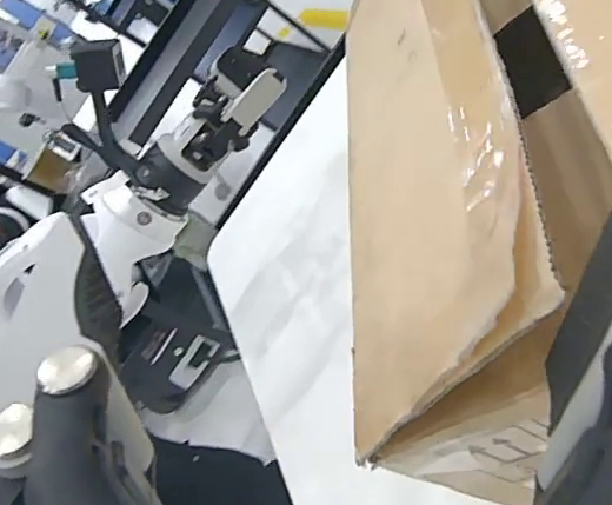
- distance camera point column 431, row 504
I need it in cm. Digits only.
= 37.3
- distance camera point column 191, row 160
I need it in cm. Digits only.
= 45.5
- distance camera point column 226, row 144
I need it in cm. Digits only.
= 44.4
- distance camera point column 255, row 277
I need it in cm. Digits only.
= 66.6
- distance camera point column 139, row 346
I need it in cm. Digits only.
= 138.0
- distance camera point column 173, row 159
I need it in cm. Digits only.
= 45.4
